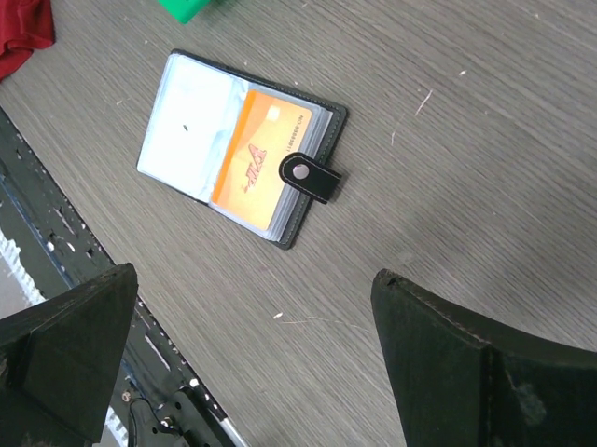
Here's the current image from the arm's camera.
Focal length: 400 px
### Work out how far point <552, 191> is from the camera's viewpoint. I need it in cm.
Estimated at 22.3 cm.

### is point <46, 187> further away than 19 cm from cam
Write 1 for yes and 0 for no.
1

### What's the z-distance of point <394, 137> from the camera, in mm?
254 mm or so.

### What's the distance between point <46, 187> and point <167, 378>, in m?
Straight line: 0.235 m.

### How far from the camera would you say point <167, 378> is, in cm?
Somewhere near 33.9 cm.

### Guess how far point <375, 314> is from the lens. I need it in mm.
The depth is 148 mm.

